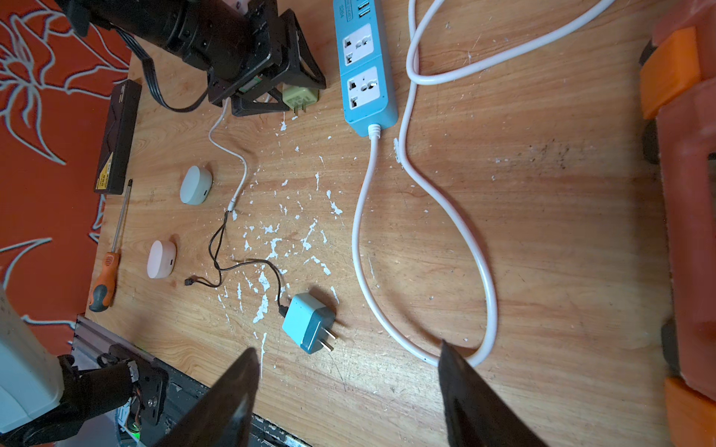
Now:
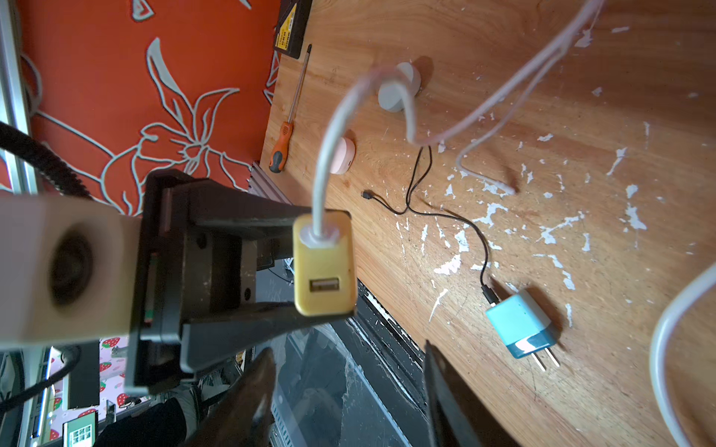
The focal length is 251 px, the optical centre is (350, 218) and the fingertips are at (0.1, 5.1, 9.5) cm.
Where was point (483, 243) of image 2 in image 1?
[276, 273]
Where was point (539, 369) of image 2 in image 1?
[337, 357]
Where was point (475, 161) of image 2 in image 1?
[255, 215]
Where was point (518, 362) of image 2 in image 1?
[324, 362]
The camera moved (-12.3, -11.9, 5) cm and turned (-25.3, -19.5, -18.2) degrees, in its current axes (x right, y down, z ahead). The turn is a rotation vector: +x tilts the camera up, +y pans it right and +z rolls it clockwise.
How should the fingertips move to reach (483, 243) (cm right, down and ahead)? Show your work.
Same point in image 1: (276, 273)
Lens distortion: small
With the camera's turn undone = (276, 273) rotated by (25.3, 19.5, 18.2) degrees = (368, 149)
Parallax in x = 368 - 483 = -115 px
Pixels from centre = 368 - 350 = 18 px
Depth = (focal length * move right - pixels from centre * move ahead) / parallax = (251 * (-12.3) - 18 * 5) / (-115) = (-3087.3 - 90) / (-115) = -3177.3 / (-115) = 27.6 cm
Right of the camera = (x - centre x) * depth / focal length = (483 - 350) * 27.6 / 251 = 14.6 cm
Down from the camera = (y - centre y) * depth / focal length = (243 - 218) * 27.6 / 251 = 2.7 cm
From the fingertips = (right, down, depth) - fingertips = (14.6, 2.7, 27.6) - (0.1, 5.1, 9.5) = (14.5, -2.4, 18.1) cm
If I closed now, would that point be between the fingertips? no
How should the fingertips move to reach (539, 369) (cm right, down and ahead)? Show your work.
Same point in image 1: (337, 357)
Lens distortion: small
With the camera's turn undone = (337, 357) rotated by (25.3, 19.5, 18.2) degrees = (398, 239)
Parallax in x = 398 - 539 = -141 px
Pixels from centre = 398 - 350 = 48 px
Depth = (focal length * move right - pixels from centre * move ahead) / parallax = (251 * (-12.3) - 48 * 5) / (-141) = (-3087.3 - 240) / (-141) = -3327.3 / (-141) = 23.6 cm
Right of the camera ~ 17.8 cm
Down from the camera ~ 13.4 cm
From the fingertips = (right, down, depth) - fingertips = (17.8, 13.4, 23.6) - (0.1, 5.1, 9.5) = (17.7, 8.3, 14.1) cm
If I closed now, would that point be between the fingertips? no
